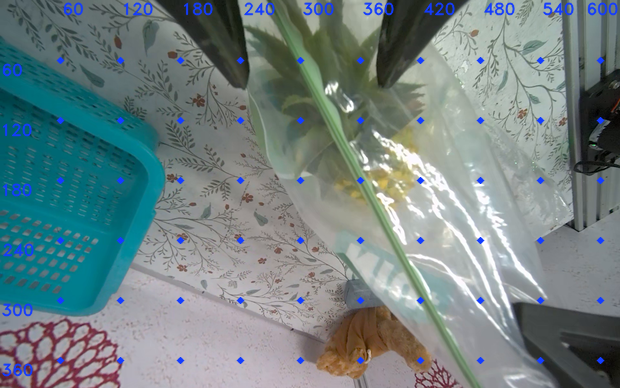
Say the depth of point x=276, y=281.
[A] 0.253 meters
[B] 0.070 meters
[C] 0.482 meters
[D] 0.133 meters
[C]

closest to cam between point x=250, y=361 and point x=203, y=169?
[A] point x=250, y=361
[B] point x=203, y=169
[B]

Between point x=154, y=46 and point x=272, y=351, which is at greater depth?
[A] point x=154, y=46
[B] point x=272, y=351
[B]

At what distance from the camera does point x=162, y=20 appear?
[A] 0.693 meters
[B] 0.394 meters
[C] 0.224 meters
[C]

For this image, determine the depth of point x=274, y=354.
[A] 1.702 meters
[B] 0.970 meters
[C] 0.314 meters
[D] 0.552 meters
[D]

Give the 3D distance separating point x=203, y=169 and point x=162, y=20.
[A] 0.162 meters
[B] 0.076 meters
[A]

